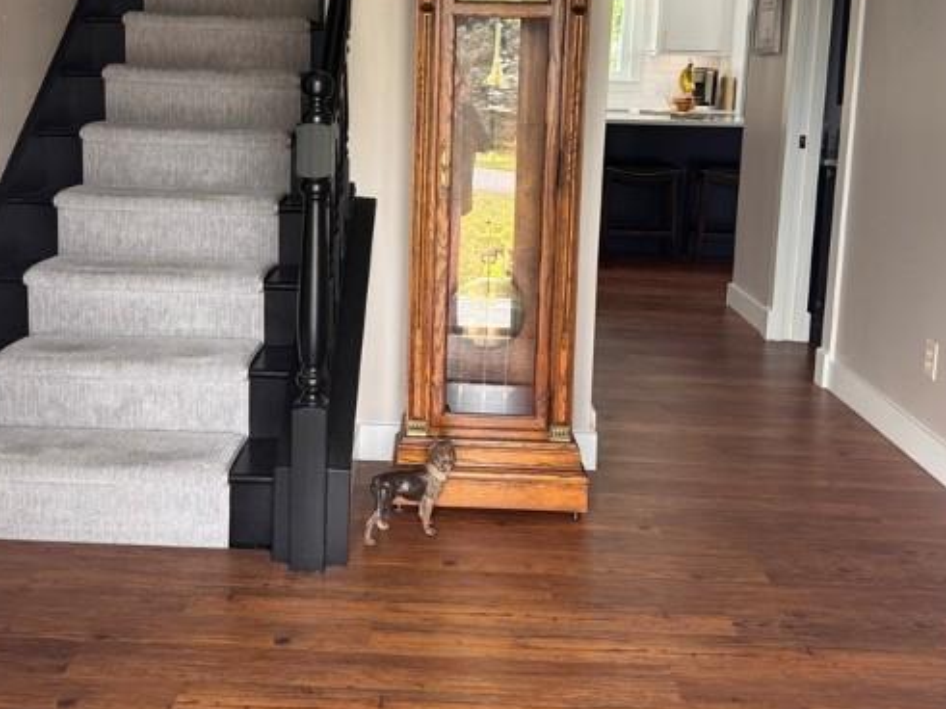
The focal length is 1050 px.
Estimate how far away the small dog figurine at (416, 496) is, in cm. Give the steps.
Endpoints: (449, 441), (366, 544)
True size ≈ 35.9 cm
Size in pixels = √((449 − 366)² + (544 − 441)²) = 132 px
Distance from the camera = focal length × true size / size in pixels = 1050 × 35.9 / 132 = 285.6 cm
